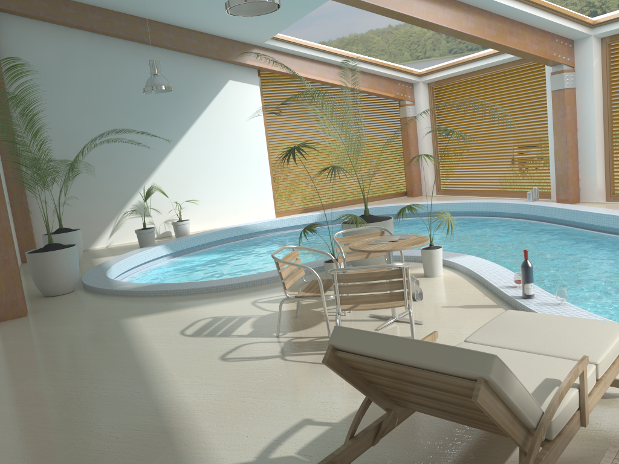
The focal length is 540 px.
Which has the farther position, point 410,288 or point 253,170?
point 253,170

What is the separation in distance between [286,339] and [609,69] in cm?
855

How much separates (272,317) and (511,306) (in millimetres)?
2246

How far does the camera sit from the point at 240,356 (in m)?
4.36

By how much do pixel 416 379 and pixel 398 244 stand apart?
2.64 m

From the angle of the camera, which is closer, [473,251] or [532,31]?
[473,251]

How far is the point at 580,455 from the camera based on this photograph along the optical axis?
2.57 m

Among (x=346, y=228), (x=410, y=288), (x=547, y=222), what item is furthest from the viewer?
(x=547, y=222)

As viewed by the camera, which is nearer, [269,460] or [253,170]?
[269,460]

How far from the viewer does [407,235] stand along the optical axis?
4864mm

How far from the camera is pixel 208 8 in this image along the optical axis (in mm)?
10450

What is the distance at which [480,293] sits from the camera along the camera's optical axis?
5.33m

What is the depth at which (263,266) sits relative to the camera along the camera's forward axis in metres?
9.10

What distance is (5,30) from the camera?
34.9 feet

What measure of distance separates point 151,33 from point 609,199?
9868 mm

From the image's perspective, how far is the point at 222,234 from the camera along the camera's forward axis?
11.9 metres

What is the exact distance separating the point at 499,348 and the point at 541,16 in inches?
319

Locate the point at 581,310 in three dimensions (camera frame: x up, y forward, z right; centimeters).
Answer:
(-63, 429, 217)

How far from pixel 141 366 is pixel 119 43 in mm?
9250

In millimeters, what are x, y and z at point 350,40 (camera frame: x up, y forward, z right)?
(7018, 19602, 1514)

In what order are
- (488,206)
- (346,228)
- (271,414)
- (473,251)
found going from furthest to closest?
1. (488,206)
2. (473,251)
3. (346,228)
4. (271,414)

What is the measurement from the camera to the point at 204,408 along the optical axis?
3.52 metres

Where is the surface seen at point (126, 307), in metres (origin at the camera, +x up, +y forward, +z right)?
(-0.90, 6.35, -2.17)
